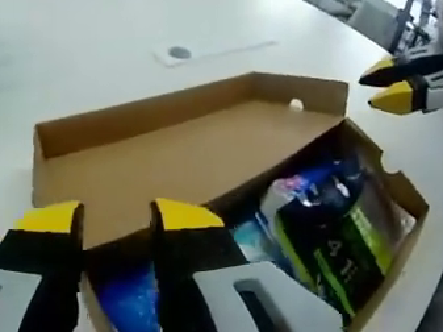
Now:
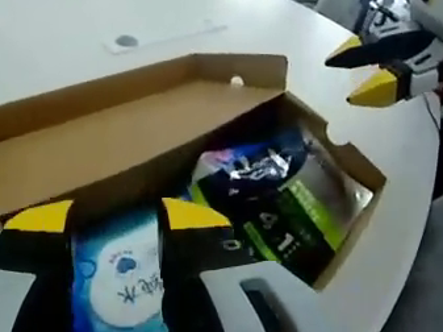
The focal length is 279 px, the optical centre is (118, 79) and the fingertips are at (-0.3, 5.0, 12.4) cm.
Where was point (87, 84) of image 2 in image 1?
[151, 101]
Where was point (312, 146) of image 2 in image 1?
[367, 174]
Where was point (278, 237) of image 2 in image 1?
[340, 263]
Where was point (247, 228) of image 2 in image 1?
[316, 255]
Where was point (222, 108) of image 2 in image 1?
[290, 134]
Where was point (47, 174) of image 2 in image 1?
[111, 195]
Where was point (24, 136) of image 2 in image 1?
[81, 152]
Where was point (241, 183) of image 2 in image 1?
[312, 211]
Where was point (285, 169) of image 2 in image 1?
[347, 196]
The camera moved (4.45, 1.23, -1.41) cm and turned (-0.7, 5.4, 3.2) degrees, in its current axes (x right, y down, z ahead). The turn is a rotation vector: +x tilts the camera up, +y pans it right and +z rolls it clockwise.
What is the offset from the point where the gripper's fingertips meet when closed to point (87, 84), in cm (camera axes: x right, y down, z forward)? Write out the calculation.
In image 1: (151, 101)
Lens distortion: small
With the camera's turn undone = (151, 101) rotated by (0.7, -5.4, -3.2) degrees = (126, 96)
Parallax in x = 126 - 87 = 39 px
Pixels from centre = 126 - 118 = 8 px
Depth = (focal length * move right - pixels from centre * move ahead) / parallax = (279 * 4.45 - 8 * (-1.41)) / 39 = (1241.55 - (-11.28)) / 39 = 1252.83 / 39 = 32.1 cm
Right of the camera = (x - centre x) * depth / focal length = (87 - 118) * 32.1 / 279 = -3.6 cm
Down from the camera = (y - centre y) * depth / focal length = (84 - 79) * 32.1 / 279 = 0.6 cm
Offset = (right, down, depth) - fingertips = (-3.6, 0.6, 32.1) - (-0.3, 5.0, 12.4) = (-3.3, -4.4, 19.7) cm
Between the fingers? no
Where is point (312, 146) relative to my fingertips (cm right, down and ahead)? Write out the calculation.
In image 1: (367, 174)
Lens distortion: too large to triangulate
Depth: about 21.2 cm
Right of the camera: about 18.5 cm
Down from the camera: about 6.4 cm
Offset = (right, down, depth) - fingertips = (18.5, 6.4, 21.2) - (-0.3, 5.0, 12.4) = (18.8, 1.4, 8.8) cm
Between the fingers? no
